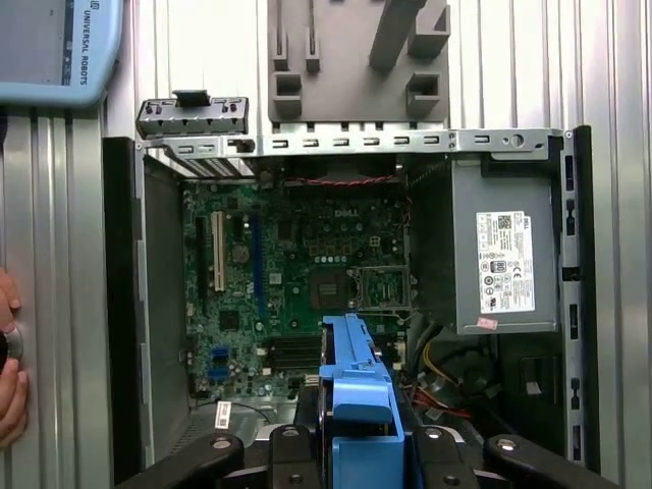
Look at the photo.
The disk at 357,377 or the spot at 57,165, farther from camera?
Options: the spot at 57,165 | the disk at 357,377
the spot at 57,165
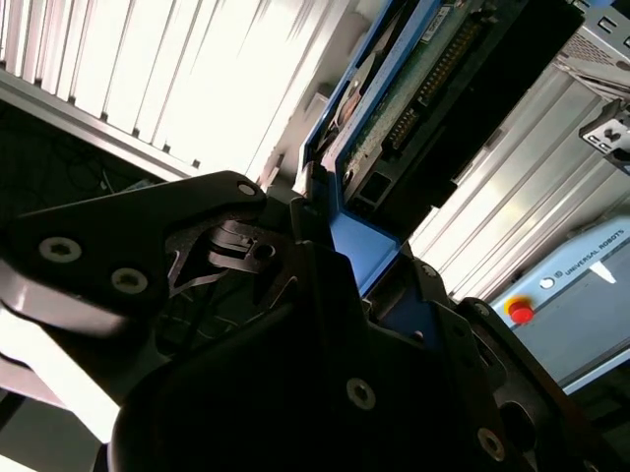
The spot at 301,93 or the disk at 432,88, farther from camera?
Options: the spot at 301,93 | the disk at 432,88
the spot at 301,93
